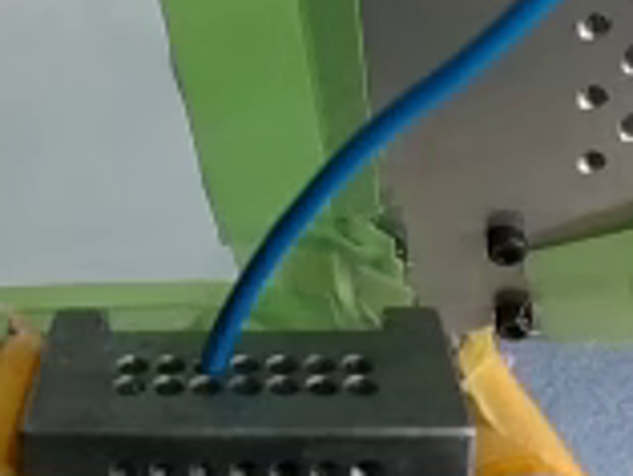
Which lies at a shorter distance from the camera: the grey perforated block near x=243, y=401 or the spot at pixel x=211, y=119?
grey perforated block near x=243, y=401

